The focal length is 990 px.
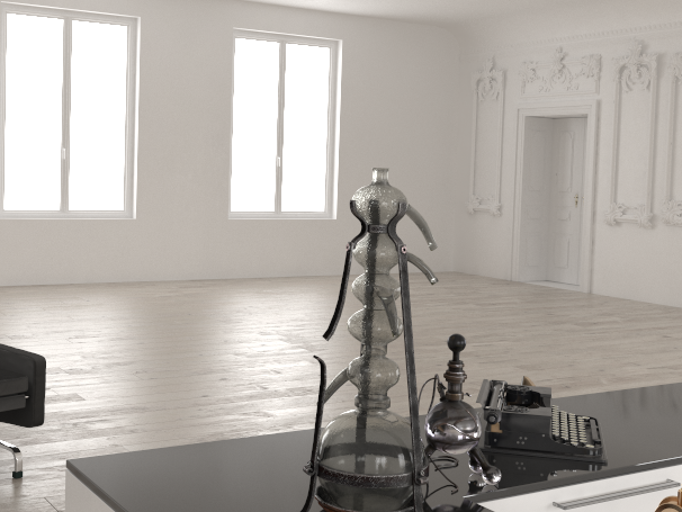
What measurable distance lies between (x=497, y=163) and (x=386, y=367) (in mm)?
13360

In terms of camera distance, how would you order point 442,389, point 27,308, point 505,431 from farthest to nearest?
1. point 27,308
2. point 505,431
3. point 442,389

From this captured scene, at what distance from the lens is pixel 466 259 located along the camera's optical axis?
51.4 ft

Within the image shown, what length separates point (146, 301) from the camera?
11190mm

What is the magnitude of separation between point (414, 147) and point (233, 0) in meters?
3.70

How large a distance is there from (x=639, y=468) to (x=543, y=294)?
11093 millimetres

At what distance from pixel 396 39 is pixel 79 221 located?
220 inches

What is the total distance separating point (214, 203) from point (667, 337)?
20.7ft

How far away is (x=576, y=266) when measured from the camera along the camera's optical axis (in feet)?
47.5

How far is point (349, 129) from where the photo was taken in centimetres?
1463

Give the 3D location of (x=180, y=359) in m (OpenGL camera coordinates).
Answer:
(-1.27, -0.82, -7.89)

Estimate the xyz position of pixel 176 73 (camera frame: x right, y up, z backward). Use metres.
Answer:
(-2.19, 2.42, -13.06)

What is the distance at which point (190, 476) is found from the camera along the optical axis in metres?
2.08

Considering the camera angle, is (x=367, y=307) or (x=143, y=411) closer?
(x=367, y=307)

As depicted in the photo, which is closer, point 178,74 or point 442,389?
point 442,389

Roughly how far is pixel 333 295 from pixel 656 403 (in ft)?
30.9

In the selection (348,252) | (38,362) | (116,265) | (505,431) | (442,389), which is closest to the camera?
(348,252)

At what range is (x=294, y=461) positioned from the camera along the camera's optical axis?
2211 mm

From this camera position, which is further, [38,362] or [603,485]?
[38,362]

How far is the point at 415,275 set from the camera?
49.6ft

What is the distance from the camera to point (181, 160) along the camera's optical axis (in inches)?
520

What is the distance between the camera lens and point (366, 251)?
6.02 ft

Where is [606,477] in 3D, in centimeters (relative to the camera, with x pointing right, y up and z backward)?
(59, -49, -226)
